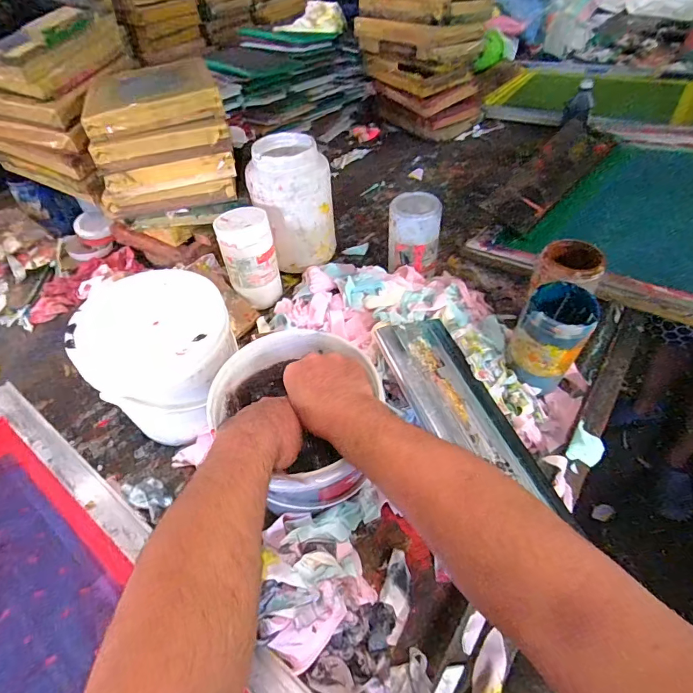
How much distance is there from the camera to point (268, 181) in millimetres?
774

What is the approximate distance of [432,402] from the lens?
588mm

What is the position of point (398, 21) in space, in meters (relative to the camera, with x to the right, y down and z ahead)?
(0.152, -0.950, 1.240)

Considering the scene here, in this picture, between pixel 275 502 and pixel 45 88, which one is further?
pixel 45 88

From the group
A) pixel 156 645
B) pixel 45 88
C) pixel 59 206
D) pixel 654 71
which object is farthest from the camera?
pixel 654 71

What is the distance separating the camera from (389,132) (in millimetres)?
1430

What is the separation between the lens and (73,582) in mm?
529

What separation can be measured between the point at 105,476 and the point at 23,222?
77.2 cm

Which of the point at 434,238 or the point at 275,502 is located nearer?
the point at 275,502

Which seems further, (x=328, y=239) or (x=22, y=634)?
(x=328, y=239)

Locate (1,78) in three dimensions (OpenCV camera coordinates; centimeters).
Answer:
(-65.6, -51.0, 80.7)

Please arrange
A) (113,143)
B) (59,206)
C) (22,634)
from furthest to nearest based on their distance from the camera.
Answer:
(59,206) → (113,143) → (22,634)

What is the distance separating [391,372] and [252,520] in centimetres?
37.1

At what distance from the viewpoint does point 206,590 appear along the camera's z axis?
0.774 ft

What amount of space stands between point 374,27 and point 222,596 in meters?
1.559

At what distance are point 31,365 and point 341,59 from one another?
1353mm

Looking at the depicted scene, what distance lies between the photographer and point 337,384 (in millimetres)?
456

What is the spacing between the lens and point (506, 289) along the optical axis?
88.1 centimetres

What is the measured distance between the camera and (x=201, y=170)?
30.46 inches

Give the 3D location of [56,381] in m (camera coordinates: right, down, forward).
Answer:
(-0.521, 0.063, 0.762)

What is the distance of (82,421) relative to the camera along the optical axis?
701 millimetres

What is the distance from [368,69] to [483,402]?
127.7cm

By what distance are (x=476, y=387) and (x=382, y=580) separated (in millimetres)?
288
